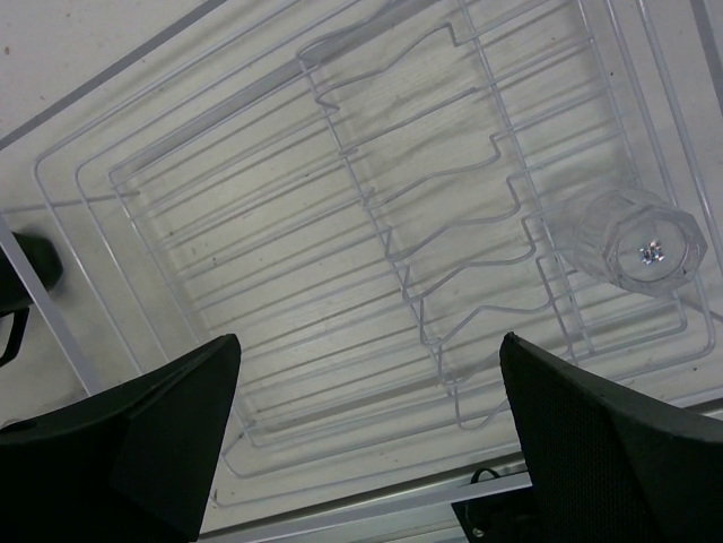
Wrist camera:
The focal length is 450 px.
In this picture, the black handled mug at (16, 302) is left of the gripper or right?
left
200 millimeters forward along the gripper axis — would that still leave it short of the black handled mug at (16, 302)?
no
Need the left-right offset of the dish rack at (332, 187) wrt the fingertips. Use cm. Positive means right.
-2.9
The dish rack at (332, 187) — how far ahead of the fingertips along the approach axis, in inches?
7.7
